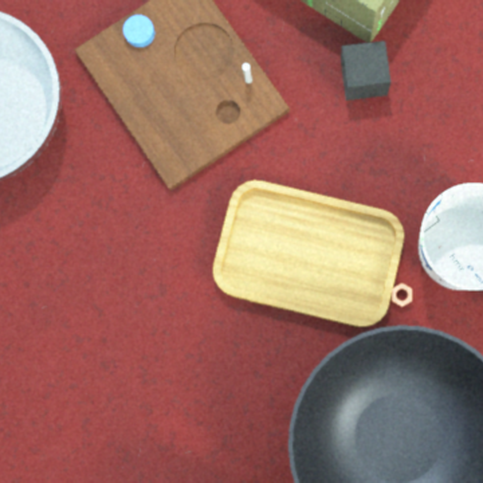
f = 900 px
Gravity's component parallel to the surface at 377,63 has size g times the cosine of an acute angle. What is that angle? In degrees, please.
About 90 degrees.
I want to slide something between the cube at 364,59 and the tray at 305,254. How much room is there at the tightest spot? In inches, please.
About 3.4 in.
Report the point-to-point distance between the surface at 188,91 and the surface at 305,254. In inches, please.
About 6.6 in.
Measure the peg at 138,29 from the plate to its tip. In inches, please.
About 0.4 in.
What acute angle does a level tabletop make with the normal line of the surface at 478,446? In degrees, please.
About 43 degrees.
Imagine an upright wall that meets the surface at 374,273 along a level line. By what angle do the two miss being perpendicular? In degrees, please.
About 0 degrees.
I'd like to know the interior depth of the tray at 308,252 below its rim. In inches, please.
About 0.4 in.
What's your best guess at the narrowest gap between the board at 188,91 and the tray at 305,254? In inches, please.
About 1.3 in.
